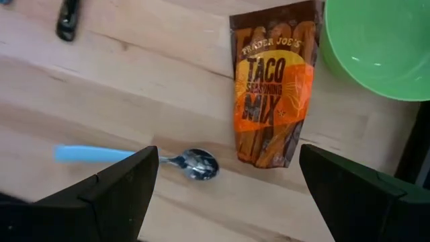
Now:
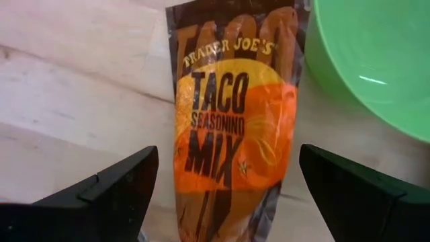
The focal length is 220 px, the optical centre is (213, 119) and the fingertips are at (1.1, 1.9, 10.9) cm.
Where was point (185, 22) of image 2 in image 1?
[242, 26]
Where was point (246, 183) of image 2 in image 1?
[283, 121]
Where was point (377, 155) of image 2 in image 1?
[368, 114]
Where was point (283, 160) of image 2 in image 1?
[305, 108]
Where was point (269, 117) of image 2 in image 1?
[297, 83]
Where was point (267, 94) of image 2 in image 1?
[296, 70]
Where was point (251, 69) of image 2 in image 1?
[287, 56]
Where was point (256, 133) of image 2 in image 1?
[289, 93]
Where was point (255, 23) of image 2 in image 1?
[290, 29]
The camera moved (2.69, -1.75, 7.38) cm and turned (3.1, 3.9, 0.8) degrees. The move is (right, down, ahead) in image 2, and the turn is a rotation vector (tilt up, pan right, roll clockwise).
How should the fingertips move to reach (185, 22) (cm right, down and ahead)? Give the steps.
In image 1: (242, 26)
Lens distortion: small
Without the rotation = (242, 26) rotated by (-3.1, -3.9, -0.8) degrees = (225, 40)
Parallax in x = 225 - 185 = 40 px
Pixels from centre = 225 - 213 = 12 px
Depth = (focal length × move right - pixels from centre × move ahead) / parallax = (220 × 2.69 - 12 × 7.38) / 40 = (591.8 - 88.56) / 40 = 503.24 / 40 = 12.6 cm
Right of the camera = (x - centre x) × depth / focal length = (185 - 213) × 12.6 / 220 = -1.6 cm
Down from the camera = (y - centre y) × depth / focal length = (22 - 119) × 12.6 / 220 = -5.6 cm
Offset = (right, down, depth) - fingertips = (-1.6, -5.6, 12.6) - (1.1, 1.9, 10.9) = (-2.7, -7.5, 1.7) cm
Is that point where the fingertips would close? no
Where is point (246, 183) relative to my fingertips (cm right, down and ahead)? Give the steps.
In image 1: (283, 121)
Lens distortion: small
Without the rotation = (283, 121) rotated by (-3.1, -3.9, -0.8) degrees = (267, 132)
Parallax in y = 132 - 183 = -51 px
Pixels from centre = 132 - 119 = 13 px
Depth = (focal length × move down - pixels from centre × move ahead) / parallax = (220 × (-1.75) - 13 × 7.38) / (-51) = (-385 - 95.94) / (-51) = -480.94 / (-51) = 9.4 cm
Right of the camera = (x - centre x) × depth / focal length = (246 - 213) × 9.4 / 220 = 1.4 cm
Down from the camera = (y - centre y) × depth / focal length = (183 - 119) × 9.4 / 220 = 2.7 cm
Offset = (right, down, depth) - fingertips = (1.4, 2.7, 9.4) - (1.1, 1.9, 10.9) = (0.3, 0.8, -1.5) cm
Is that point where the fingertips would close? yes
